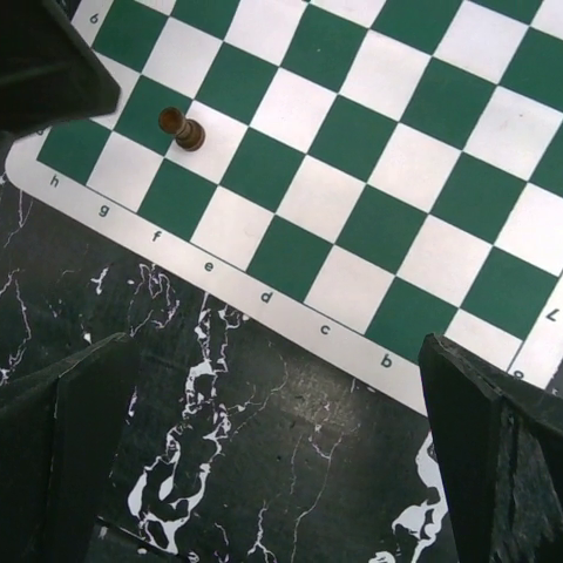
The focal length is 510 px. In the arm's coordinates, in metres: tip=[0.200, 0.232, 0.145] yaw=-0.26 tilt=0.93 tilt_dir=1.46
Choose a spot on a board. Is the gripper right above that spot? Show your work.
Board: at (409, 194)
Spot straight below the gripper: (332, 329)
Error right in the picture ≈ 0.043 m
Error up in the picture ≈ 0.071 m
Picture right, in the arm's axes = (cos(yaw), sin(yaw)) = (cos(-0.26), sin(-0.26)) = (0.966, -0.257)
Picture up, in the arm's axes = (-sin(yaw), cos(yaw)) = (0.257, 0.966)
Move = error right * picture right + error up * picture up = 0.043 * (0.966, -0.257) + 0.071 * (0.257, 0.966) = (0.060, 0.058) m
Goal = tip + move = (0.200, 0.232) + (0.060, 0.058) = (0.260, 0.290) m
Distance to move = sqrt(0.060^2 + 0.058^2) = 0.083 m
Lined up (within 0.02 m)? 0.083 >= 0.02, so no
